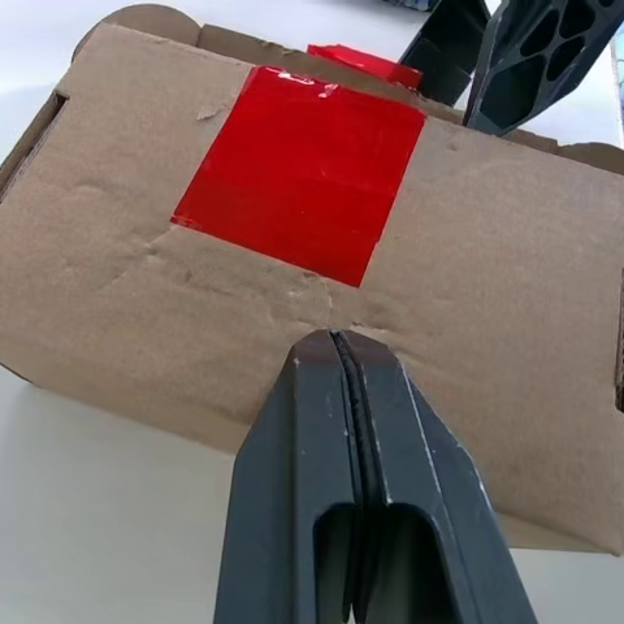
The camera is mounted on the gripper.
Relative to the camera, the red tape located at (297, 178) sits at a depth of 11.9 centimetres.
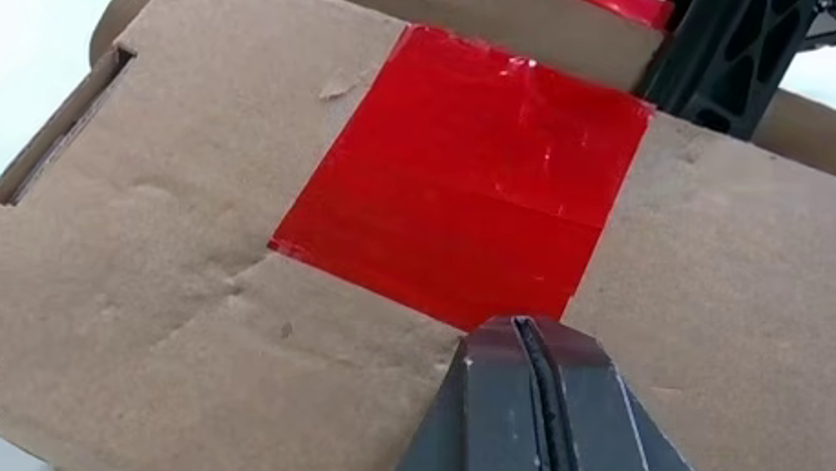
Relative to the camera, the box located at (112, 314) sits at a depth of 10.1 centimetres.
